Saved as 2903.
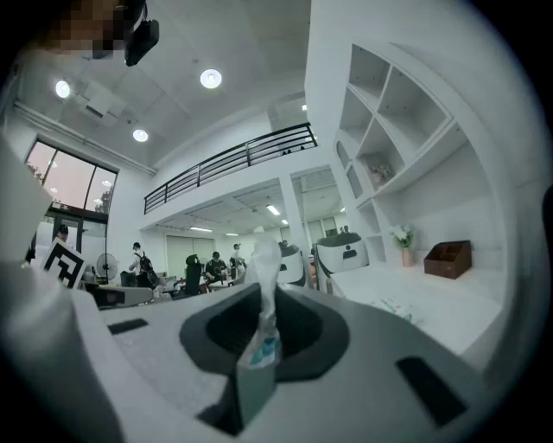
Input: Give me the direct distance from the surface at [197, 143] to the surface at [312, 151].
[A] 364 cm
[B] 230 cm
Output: [A]
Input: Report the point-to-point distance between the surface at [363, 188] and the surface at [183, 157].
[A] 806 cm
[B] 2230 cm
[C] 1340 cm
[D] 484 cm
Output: [D]
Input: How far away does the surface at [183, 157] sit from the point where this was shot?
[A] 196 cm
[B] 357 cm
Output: [B]
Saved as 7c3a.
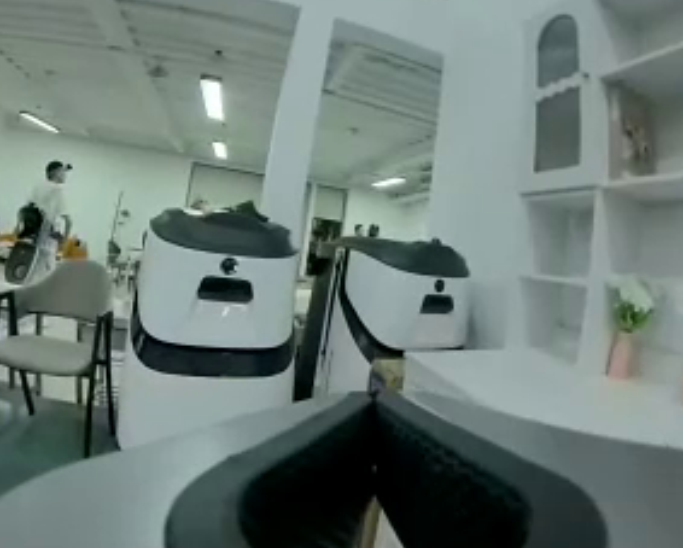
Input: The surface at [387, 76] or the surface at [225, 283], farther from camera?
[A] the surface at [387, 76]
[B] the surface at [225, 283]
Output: [A]
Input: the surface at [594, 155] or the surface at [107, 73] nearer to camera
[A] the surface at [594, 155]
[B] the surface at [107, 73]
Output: [A]
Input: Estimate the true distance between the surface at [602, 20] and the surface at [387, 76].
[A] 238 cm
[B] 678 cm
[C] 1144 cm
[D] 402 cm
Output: [A]
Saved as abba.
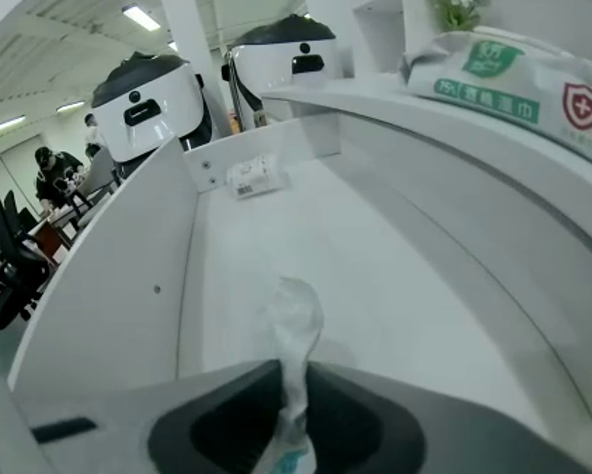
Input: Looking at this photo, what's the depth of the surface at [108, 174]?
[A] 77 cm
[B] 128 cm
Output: [B]
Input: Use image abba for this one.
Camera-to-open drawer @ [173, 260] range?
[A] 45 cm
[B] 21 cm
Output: [B]
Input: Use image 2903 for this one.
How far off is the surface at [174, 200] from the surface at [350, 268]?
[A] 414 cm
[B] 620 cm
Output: [A]
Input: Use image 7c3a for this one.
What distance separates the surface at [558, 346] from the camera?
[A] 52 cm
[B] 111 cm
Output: [B]
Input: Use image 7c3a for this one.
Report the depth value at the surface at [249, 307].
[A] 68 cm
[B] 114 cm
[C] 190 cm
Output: [B]
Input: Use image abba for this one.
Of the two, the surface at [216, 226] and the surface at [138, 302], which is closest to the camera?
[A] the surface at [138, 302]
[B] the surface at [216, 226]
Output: [A]
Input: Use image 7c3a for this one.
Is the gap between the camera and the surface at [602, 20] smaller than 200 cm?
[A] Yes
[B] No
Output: [A]
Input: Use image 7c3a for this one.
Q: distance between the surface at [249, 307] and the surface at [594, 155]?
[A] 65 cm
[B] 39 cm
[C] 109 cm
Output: [C]
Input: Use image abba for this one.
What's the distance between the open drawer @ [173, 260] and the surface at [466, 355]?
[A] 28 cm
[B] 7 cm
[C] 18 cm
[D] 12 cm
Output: [A]
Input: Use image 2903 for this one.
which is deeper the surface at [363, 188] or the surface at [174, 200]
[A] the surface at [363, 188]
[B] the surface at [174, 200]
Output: [B]
